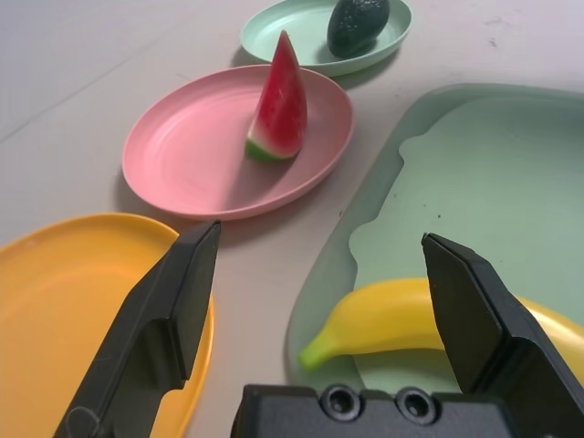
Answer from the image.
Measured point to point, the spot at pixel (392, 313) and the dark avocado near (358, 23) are 12.5 inches apart.
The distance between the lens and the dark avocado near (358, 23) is 14.4 inches.
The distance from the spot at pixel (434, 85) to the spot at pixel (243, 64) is 8.6 inches.
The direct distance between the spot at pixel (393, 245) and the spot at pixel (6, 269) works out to 10.7 inches.
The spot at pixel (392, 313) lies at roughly 6.6 inches from the camera.
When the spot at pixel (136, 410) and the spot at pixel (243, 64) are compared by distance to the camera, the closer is the spot at pixel (136, 410).
